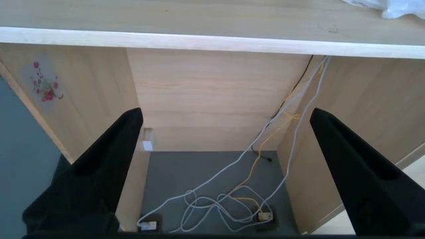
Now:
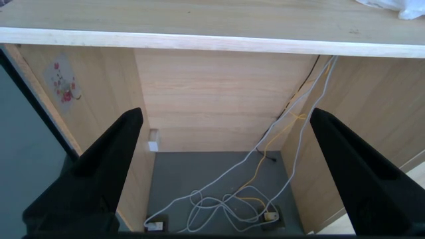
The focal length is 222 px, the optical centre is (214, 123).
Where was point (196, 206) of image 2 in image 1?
[191, 205]
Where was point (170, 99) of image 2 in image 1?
[164, 98]
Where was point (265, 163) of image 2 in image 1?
[261, 163]
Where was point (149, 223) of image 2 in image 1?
[142, 222]
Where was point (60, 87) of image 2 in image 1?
[40, 86]
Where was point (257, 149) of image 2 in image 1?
[252, 149]
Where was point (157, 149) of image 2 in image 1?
[151, 148]
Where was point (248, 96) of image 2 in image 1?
[242, 96]
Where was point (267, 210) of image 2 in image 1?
[261, 210]
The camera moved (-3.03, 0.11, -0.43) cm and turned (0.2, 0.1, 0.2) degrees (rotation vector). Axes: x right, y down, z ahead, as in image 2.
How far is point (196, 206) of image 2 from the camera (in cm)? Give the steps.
In image 1: (191, 205)
Lens distortion: small
Without the rotation = (191, 205) rotated by (-0.2, -0.1, -0.2) degrees = (191, 206)
Shift in x = 191 - 196 = -5 px, too small to triangulate
Depth by eye: about 110.0 cm
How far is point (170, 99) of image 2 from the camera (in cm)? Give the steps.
In image 1: (164, 98)
Lens distortion: small
Without the rotation = (164, 98) rotated by (-0.2, -0.1, -0.2) degrees = (164, 99)
Shift in x = 164 - 170 = -6 px, too small to triangulate
Depth by eye: about 97.9 cm
